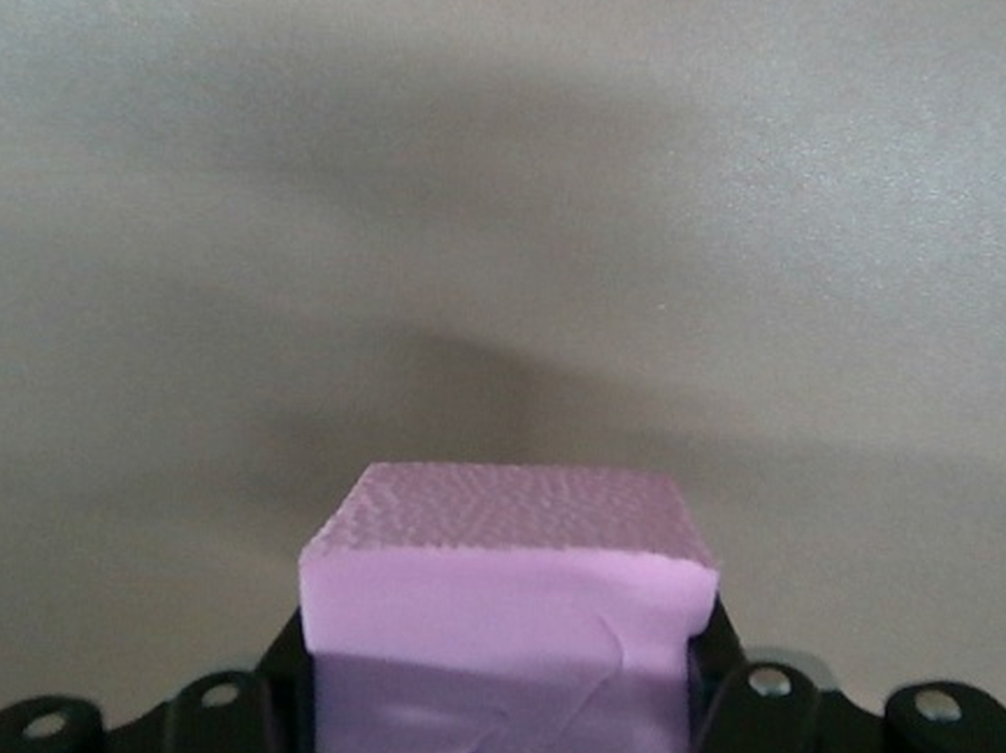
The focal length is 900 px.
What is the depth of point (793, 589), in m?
0.250
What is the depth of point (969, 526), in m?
0.244
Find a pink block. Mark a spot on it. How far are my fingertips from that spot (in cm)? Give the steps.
Where the fingertips would meet: at (517, 594), depth ≈ 16.4 cm
Pink block: at (503, 617), depth ≈ 12.5 cm
Forward = object depth - fingertip depth = 12.5 - 16.4 = -3.9 cm
Right of the fingertips ≈ 0.0 cm
Down from the fingertips ≈ -1.1 cm
Total distance = √(forward² + right² + down²) = √((-3.9)² + 0.0² + (-1.1)²) = 4.1 cm
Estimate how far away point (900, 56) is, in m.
0.231
